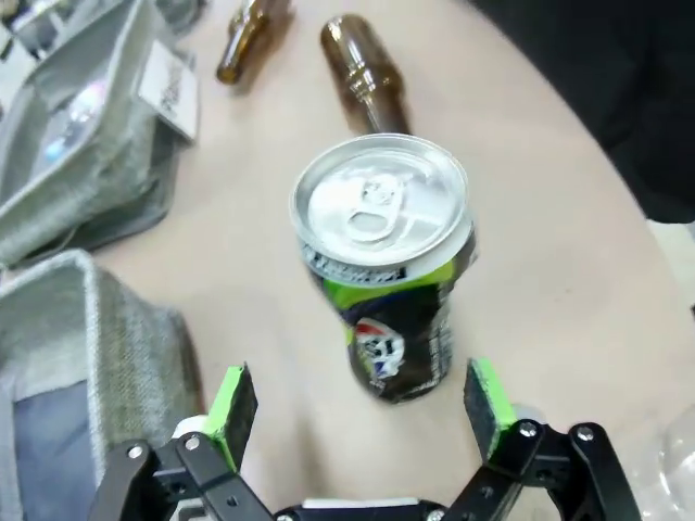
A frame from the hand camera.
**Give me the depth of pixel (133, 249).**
29.4 cm

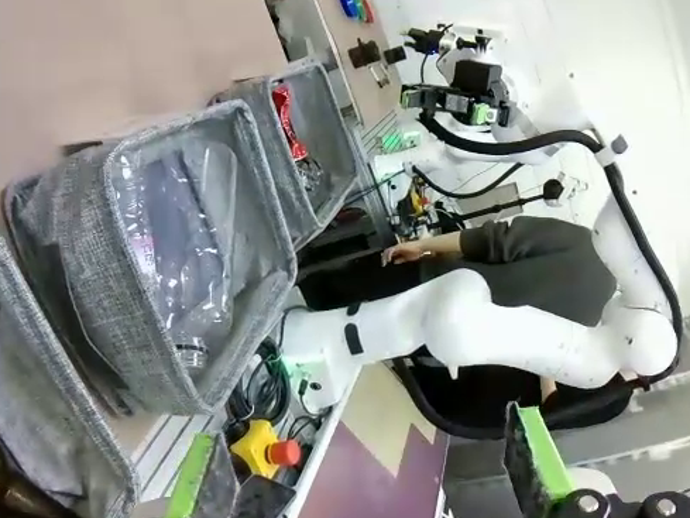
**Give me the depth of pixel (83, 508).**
30.3 cm

